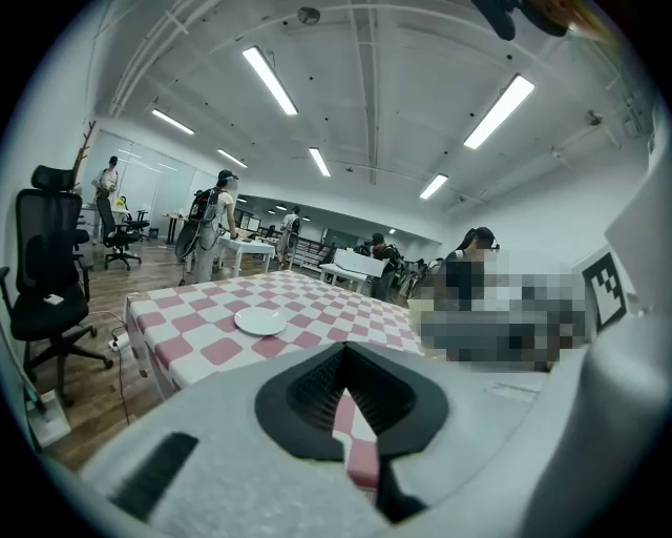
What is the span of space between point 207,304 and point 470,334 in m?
0.607

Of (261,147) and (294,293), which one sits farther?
(261,147)

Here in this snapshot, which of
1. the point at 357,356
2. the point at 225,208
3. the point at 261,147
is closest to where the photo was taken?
the point at 357,356

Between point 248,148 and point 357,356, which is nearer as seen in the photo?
point 357,356

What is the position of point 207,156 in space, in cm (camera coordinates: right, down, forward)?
(-396.9, -334.5, 334.0)

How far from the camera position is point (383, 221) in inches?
181.38

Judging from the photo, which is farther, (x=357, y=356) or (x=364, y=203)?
(x=364, y=203)

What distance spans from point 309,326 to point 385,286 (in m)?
2.118

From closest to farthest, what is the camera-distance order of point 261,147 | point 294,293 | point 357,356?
point 357,356 < point 294,293 < point 261,147

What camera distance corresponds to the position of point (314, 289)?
91.6 cm

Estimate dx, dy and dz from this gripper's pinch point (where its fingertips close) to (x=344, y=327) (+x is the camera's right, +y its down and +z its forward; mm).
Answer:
(12, 170, 457)

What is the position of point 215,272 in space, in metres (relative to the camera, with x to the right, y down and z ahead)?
(-2.246, 0.099, 2.452)

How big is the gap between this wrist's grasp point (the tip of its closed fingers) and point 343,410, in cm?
24.8

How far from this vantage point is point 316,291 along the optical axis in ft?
2.922

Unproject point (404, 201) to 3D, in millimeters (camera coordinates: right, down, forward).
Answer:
(1984, -2017, 4438)

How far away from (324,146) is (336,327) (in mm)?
4528

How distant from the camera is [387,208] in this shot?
4546 millimetres

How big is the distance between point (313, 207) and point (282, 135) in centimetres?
230.7

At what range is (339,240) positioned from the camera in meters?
5.423

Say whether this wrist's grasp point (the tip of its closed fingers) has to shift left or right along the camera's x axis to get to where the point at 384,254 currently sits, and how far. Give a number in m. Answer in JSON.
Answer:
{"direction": "right", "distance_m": 0.672}

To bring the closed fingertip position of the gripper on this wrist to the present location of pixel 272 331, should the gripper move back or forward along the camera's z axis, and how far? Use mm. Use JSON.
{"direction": "forward", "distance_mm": 289}

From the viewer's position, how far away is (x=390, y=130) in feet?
7.690

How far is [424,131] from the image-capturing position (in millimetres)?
2061

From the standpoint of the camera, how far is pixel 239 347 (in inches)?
12.06

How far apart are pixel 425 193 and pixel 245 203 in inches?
243.00

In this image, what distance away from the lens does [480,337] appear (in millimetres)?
87

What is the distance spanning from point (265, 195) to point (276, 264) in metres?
2.691
